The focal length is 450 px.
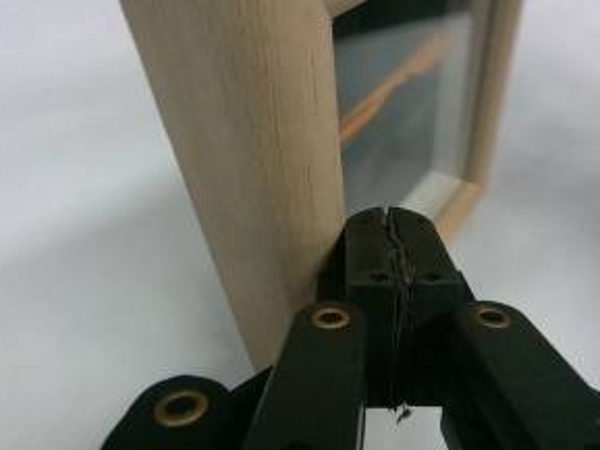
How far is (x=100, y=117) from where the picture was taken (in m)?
0.211

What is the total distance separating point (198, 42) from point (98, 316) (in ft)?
0.376

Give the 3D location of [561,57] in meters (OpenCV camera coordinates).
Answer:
(0.179, -0.115, 0.293)

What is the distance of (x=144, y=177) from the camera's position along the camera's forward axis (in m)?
0.191

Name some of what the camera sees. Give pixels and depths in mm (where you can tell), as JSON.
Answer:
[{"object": "glass pane", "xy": [401, 98]}, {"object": "light wooden rail", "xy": [246, 148], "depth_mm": 73}]

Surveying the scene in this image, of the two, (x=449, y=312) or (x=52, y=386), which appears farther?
(x=52, y=386)

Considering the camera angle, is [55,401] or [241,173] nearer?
[241,173]

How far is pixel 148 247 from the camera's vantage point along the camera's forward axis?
0.557ft

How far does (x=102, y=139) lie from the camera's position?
202mm

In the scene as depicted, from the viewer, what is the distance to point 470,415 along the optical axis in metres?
0.068

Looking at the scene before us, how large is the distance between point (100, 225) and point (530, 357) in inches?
6.18

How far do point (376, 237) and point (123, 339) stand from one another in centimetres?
9.6

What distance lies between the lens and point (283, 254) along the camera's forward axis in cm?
8.6

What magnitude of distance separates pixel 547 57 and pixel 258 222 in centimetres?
29.5

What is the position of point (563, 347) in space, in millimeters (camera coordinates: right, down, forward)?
(97, 45, 156)

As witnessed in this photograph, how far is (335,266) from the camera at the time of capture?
0.310 ft

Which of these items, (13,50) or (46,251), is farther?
(13,50)

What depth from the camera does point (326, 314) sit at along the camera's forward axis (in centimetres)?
7.2
